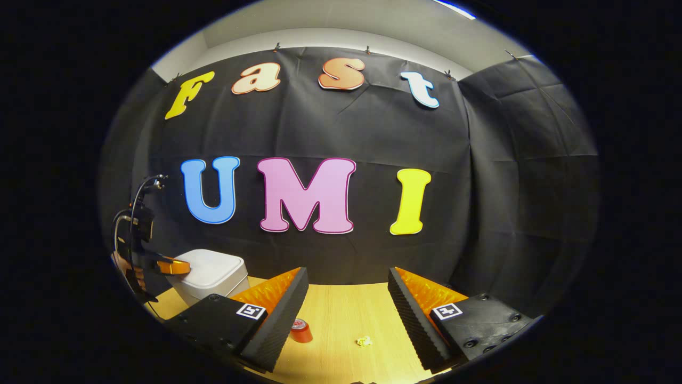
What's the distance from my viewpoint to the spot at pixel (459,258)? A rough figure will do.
29 inches.
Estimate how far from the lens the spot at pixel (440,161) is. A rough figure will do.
26 inches.
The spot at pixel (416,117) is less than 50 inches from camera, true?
Yes.
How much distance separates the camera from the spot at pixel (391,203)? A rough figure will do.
26 inches.
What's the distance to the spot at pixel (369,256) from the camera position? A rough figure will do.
27 inches.
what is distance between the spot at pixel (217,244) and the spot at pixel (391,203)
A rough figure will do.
32 inches.
